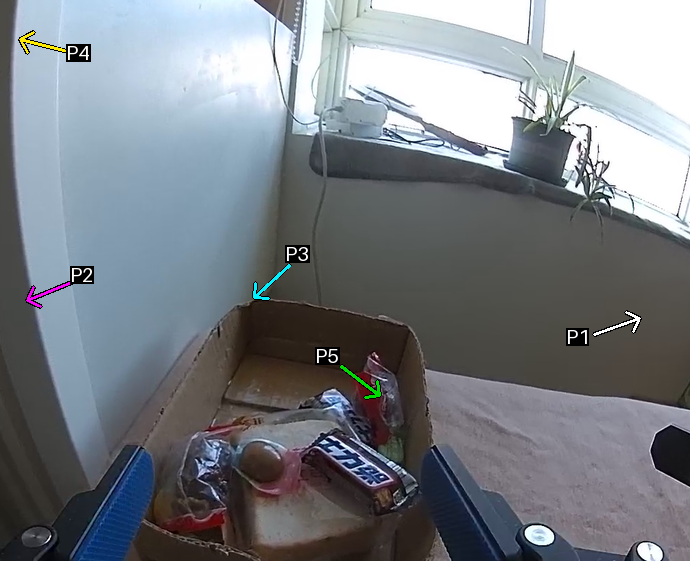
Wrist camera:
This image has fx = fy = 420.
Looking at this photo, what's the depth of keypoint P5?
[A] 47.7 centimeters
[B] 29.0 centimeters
[B]
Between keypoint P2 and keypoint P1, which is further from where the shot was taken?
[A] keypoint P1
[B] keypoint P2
[A]
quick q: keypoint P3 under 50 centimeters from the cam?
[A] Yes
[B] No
[B]
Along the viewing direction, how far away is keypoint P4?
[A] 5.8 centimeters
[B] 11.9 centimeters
[B]
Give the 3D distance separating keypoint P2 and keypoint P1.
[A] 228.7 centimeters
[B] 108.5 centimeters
[B]
